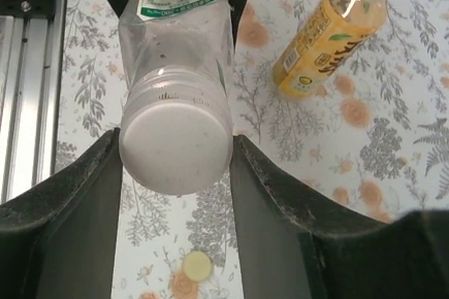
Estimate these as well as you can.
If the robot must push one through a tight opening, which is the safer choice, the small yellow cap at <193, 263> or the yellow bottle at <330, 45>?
the small yellow cap

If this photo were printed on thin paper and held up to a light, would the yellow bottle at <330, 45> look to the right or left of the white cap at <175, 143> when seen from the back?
left

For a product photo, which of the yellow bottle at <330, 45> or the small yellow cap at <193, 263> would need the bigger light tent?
the yellow bottle

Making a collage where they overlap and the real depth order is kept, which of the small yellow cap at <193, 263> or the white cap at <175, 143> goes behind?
the small yellow cap

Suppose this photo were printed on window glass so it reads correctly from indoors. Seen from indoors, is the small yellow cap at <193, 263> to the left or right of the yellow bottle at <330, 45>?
left

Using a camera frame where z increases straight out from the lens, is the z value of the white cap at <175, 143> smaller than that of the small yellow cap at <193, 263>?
yes

